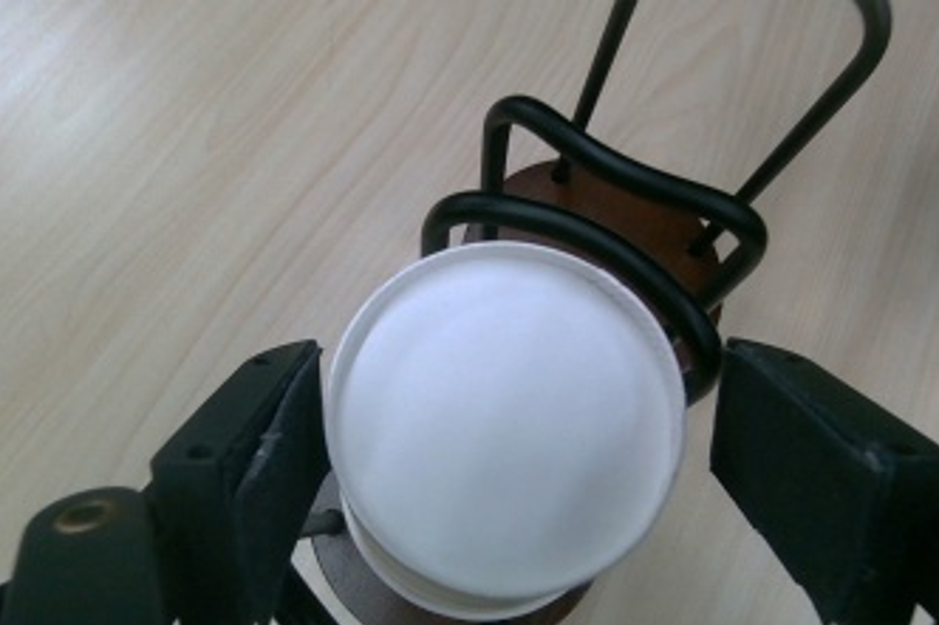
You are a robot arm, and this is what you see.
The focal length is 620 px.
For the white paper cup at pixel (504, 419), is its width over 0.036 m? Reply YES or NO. YES
